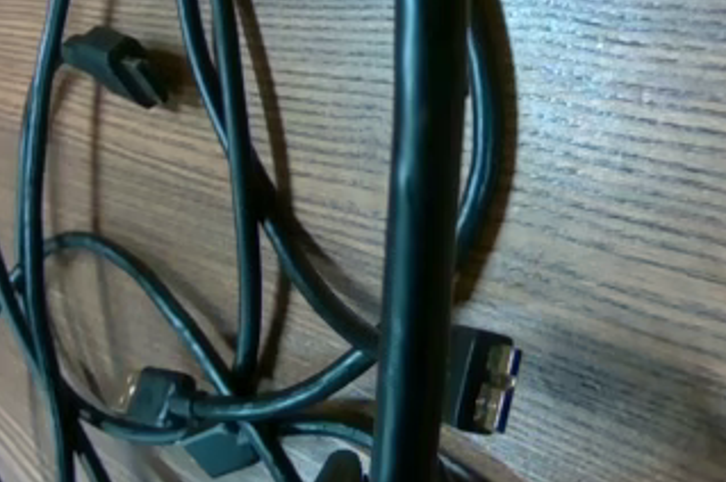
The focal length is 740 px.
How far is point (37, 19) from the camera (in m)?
0.261
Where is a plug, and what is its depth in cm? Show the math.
Position in the image: (483, 362)
Opposite edges: (469, 431), (489, 333)
Size in pixels = sqrt((489 - 469)**2 + (431 - 333)**2) = 100 px
Actual size ~ 1.9 cm
Depth = focal length * actual size / size in pixels = 740 * 1.9 / 100 = 14.1 cm
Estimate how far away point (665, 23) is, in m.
0.120
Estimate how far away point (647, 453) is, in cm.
12.6
